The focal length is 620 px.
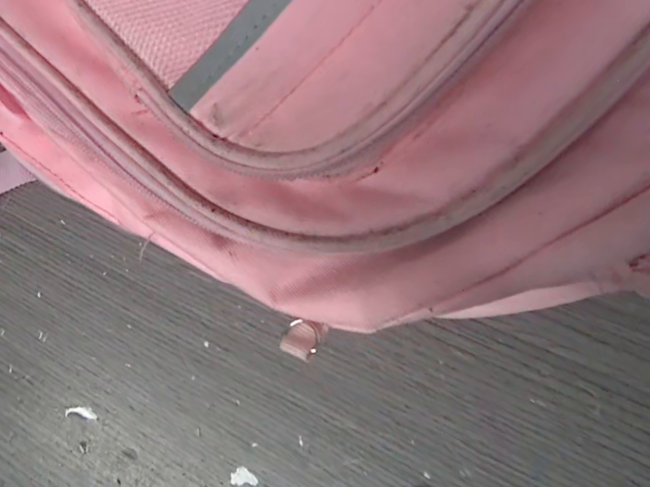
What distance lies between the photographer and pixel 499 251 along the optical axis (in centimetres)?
17.5

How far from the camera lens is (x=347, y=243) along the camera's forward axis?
0.173 meters

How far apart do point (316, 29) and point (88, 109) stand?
0.256 ft

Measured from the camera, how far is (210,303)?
25.9 cm

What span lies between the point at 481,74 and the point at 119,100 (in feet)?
0.344

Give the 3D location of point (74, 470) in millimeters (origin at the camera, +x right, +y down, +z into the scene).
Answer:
(-111, 93, 267)

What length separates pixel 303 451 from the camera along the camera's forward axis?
25.3cm

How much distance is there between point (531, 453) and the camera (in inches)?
9.55

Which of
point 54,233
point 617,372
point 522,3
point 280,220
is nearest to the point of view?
point 522,3

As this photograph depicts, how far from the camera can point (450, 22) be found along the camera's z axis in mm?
154

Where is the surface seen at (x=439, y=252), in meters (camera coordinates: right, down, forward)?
(0.028, 0.001, 0.177)

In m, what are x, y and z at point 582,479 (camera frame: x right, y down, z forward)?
(0.080, 0.070, 0.241)

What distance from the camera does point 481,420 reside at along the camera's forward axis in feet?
0.803

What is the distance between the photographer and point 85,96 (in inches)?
7.36

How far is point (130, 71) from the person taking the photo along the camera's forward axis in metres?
0.179

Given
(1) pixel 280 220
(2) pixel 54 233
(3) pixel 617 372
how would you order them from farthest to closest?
(2) pixel 54 233, (3) pixel 617 372, (1) pixel 280 220

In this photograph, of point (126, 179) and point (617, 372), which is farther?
point (617, 372)

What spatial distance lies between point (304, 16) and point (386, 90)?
0.030 meters

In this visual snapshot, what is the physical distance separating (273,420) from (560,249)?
130 millimetres

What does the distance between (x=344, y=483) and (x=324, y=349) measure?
0.150 feet

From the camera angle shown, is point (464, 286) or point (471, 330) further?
point (471, 330)

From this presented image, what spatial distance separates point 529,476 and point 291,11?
0.555 feet

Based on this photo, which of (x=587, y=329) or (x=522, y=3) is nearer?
(x=522, y=3)
